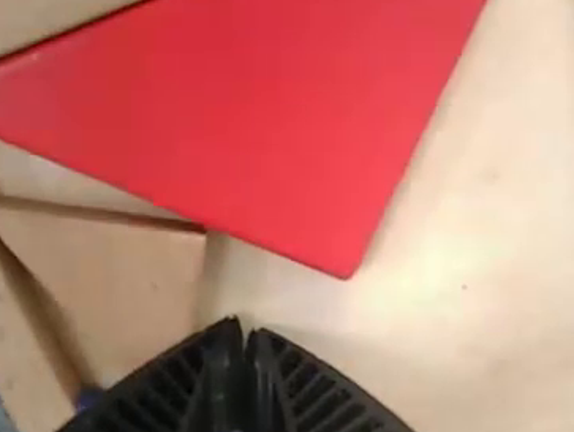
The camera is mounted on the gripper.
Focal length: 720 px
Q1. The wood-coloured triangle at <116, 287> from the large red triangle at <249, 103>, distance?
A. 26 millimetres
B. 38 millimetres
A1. B

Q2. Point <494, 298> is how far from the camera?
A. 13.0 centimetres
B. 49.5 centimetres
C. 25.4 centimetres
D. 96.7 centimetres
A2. A

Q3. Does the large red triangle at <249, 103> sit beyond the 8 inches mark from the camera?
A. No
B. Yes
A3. A

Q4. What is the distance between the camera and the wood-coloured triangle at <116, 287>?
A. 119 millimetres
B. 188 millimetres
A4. A

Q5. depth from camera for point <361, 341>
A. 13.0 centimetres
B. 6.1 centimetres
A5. A

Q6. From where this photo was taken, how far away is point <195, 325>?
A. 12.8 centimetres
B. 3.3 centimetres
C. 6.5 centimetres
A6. A

